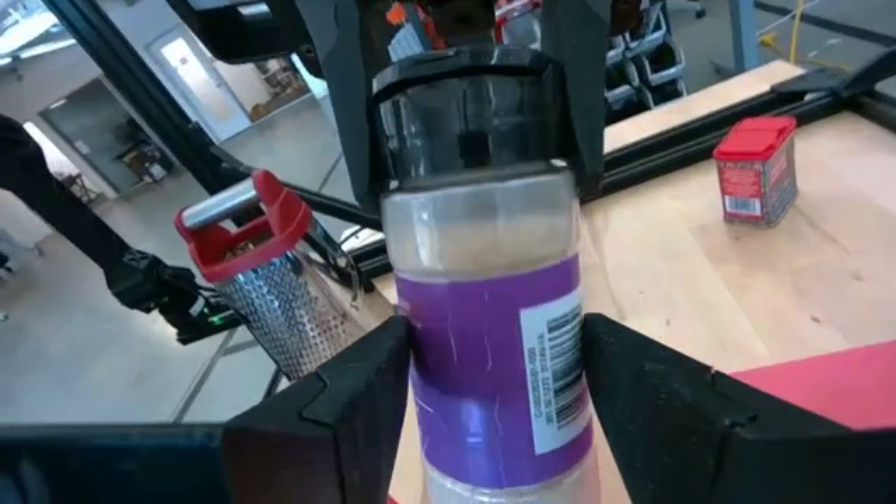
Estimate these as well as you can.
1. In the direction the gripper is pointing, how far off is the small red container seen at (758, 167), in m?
0.292 m
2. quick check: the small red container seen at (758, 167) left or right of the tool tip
right
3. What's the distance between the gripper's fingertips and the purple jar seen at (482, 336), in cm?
1.9 cm
